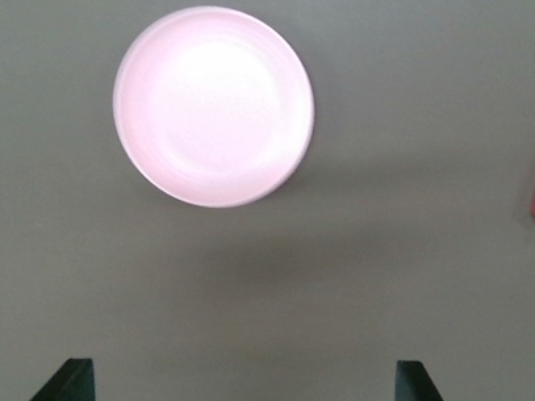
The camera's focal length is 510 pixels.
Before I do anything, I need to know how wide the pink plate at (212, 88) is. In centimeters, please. 20.0cm
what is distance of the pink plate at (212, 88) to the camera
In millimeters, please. 524mm
